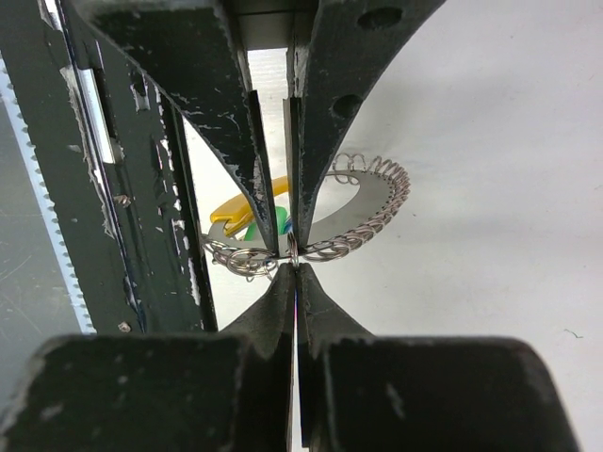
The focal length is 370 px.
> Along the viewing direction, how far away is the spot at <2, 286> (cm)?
34.8
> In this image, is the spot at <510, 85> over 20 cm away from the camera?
yep
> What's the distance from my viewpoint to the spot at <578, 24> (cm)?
22.3
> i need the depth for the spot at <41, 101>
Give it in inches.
10.8
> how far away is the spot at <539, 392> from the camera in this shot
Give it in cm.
3.1
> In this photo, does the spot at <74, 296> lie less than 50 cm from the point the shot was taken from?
yep
